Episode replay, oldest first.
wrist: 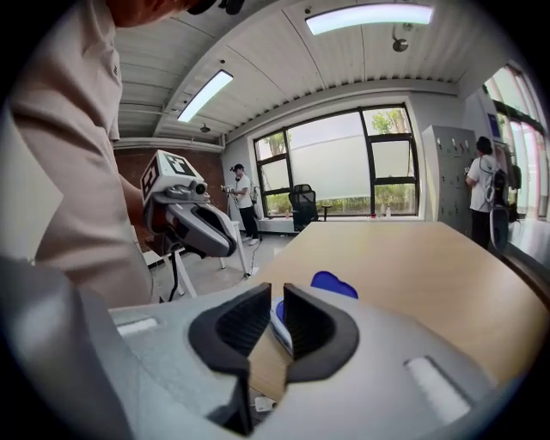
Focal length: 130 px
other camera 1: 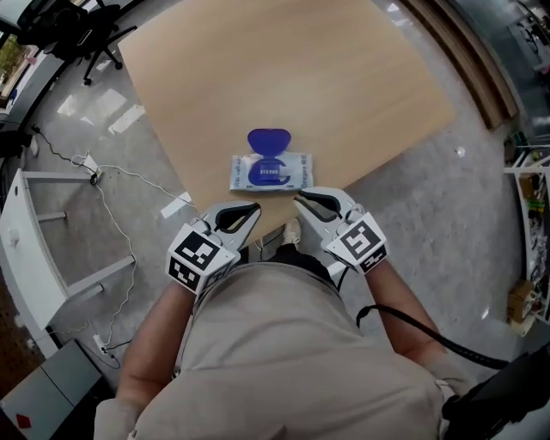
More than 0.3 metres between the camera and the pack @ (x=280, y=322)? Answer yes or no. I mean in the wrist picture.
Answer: No
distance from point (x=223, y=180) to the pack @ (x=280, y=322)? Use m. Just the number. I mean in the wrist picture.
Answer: 4.19
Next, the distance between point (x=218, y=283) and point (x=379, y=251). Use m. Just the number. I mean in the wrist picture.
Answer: 1.83
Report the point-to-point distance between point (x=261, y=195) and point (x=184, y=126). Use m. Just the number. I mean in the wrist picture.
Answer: 2.61
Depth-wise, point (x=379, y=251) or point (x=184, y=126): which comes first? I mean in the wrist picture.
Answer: point (x=379, y=251)
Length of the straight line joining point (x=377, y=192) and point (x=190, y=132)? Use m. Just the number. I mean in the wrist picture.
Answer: 4.50
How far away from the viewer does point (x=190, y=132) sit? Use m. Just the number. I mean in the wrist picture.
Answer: 2.55
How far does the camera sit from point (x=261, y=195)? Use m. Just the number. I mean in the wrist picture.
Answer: 3.57
